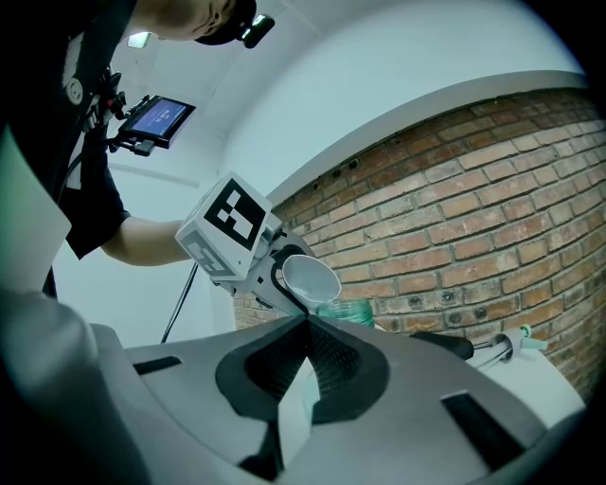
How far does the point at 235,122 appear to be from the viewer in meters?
1.440

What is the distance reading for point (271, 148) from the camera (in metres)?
0.652

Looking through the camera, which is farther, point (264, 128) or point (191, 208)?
point (191, 208)

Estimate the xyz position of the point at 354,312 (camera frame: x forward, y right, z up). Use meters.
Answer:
(0.135, 0.047, -0.070)

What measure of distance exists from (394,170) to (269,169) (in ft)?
1.772

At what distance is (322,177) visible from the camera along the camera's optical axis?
59.7 centimetres

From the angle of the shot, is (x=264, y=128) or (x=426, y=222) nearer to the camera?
(x=426, y=222)

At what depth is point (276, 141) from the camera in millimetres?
625

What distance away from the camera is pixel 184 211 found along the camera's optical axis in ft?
3.597

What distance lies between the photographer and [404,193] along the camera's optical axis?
0.374 metres

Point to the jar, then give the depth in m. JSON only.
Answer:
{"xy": [346, 313], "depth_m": 0.135}

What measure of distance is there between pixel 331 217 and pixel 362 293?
0.299 m

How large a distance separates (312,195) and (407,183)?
38.5 cm

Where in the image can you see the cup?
(311, 277)

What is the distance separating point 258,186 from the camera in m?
0.675

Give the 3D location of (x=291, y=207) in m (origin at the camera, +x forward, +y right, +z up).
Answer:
(0.716, -0.089, 0.188)

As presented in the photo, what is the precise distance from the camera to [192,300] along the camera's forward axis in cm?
95.4

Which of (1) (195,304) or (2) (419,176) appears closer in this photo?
(2) (419,176)

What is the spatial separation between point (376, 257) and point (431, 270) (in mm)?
164
